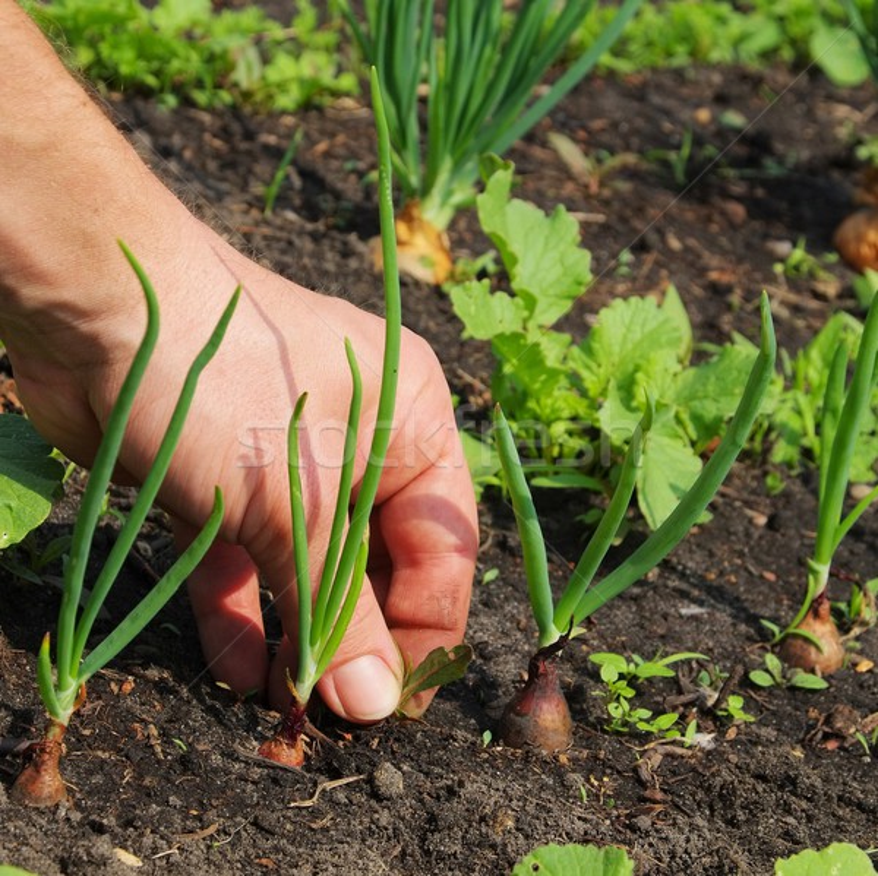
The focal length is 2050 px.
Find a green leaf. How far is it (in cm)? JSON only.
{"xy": [536, 250], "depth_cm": 62.0}
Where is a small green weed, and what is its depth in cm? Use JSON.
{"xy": [627, 691], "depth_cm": 51.0}
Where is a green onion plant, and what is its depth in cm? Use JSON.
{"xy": [341, 537], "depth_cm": 45.2}
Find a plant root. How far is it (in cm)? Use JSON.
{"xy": [539, 708], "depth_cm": 49.6}
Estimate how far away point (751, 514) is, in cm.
62.4
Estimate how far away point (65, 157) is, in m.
0.43
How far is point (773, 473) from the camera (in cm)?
63.8
